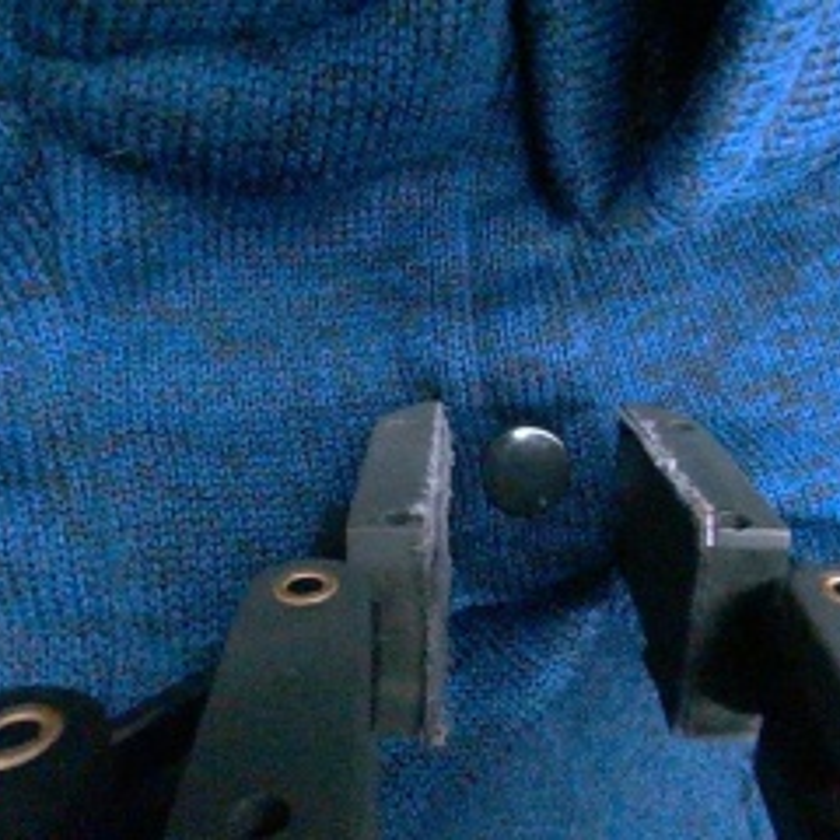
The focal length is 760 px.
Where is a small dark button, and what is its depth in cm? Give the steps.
Location: (526, 470)
Edge pixels: (484, 470), (568, 470)
Span in the image = 568 - 484 = 84 px
Actual span ≈ 1.2 cm
Depth = focal length · actual span / span in the image = 760 · 1.2 / 84 = 10.9 cm
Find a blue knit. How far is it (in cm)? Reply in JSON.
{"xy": [159, 264], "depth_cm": 10.9}
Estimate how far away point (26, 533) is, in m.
0.101
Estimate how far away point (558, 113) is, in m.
0.114
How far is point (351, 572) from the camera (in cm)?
7.2
